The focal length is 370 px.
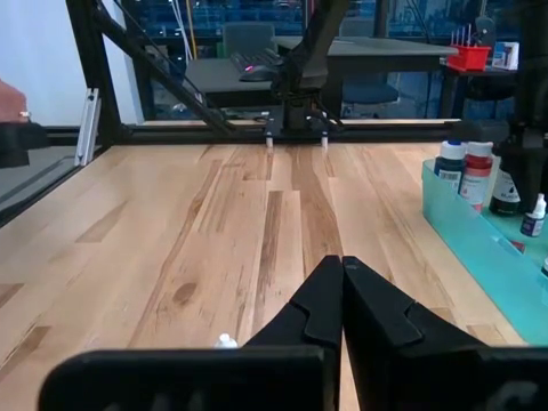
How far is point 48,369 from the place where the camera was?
28.1 centimetres

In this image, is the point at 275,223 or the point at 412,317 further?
the point at 275,223

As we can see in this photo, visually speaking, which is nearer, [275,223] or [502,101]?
[275,223]

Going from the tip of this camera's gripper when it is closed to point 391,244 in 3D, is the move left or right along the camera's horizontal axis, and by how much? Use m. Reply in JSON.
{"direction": "right", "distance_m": 0.110}

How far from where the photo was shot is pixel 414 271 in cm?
35.9

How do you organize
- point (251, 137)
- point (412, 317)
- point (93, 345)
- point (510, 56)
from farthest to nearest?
point (510, 56) → point (251, 137) → point (93, 345) → point (412, 317)

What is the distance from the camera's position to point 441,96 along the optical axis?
2521 mm

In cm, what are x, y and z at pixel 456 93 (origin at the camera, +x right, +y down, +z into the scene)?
(125.0, -77.2, 244.1)

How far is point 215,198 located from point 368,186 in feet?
0.731

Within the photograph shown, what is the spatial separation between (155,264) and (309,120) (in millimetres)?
463

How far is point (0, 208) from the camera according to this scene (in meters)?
0.519

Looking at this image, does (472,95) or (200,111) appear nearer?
(200,111)

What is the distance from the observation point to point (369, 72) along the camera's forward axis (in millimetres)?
982

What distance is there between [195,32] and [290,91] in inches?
107.14

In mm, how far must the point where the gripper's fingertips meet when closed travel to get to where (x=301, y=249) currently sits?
299

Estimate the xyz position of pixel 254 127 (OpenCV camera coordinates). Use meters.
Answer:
(-0.039, -0.161, 0.774)

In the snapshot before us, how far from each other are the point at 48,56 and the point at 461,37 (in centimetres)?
253.1

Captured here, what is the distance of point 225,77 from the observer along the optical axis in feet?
3.630

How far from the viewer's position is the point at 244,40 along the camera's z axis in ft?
7.685

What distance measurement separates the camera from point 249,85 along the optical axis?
3.285 feet

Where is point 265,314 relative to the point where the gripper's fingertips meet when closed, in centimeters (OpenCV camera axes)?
(-2.7, 7.4, 21.1)

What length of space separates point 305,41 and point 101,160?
0.413 meters

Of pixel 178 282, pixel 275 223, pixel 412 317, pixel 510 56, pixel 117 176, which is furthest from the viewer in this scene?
pixel 510 56

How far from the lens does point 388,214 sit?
0.468 m

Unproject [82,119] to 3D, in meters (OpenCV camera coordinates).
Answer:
(-0.343, -0.155, 0.701)

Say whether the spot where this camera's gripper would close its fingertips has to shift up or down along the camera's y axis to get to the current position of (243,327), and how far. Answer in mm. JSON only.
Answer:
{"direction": "down", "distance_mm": 81}

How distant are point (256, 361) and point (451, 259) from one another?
38.9cm
